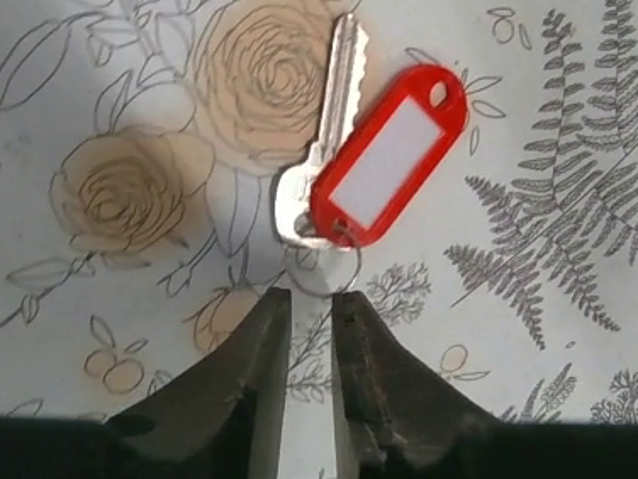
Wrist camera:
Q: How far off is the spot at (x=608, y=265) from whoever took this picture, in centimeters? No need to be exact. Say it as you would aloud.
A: nineteen centimetres
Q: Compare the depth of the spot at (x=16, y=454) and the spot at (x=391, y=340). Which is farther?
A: the spot at (x=391, y=340)
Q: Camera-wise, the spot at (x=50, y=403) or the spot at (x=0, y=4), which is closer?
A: the spot at (x=0, y=4)
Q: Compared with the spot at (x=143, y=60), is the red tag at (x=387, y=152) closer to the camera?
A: nope
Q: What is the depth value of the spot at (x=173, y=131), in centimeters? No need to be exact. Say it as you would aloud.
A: fourteen centimetres
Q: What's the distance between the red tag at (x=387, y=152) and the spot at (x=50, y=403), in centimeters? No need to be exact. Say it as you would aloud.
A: nine centimetres
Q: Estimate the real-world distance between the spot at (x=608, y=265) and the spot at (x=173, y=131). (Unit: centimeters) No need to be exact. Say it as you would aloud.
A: thirteen centimetres
